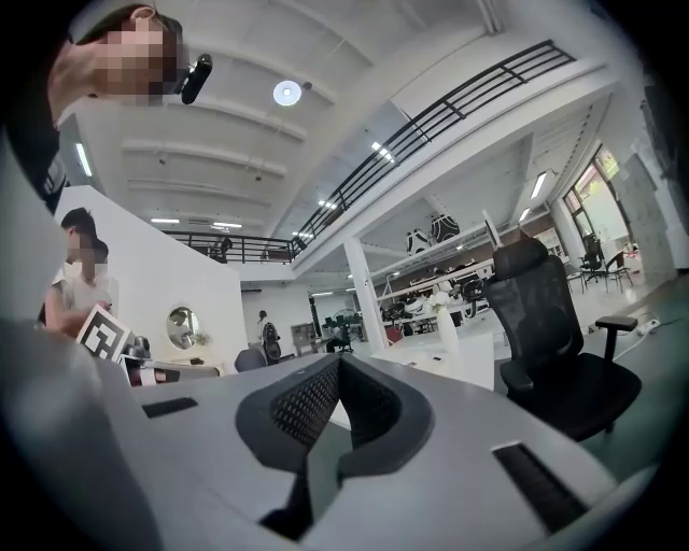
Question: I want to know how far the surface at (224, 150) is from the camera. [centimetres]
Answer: 370.7 cm.

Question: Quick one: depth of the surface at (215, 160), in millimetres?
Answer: 3843 mm.

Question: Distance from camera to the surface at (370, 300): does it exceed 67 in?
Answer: Yes.

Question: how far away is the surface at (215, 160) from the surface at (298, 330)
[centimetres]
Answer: 641.1 cm.

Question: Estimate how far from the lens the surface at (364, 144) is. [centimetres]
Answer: 469.2 cm.

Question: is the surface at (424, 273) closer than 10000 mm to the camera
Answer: Yes.

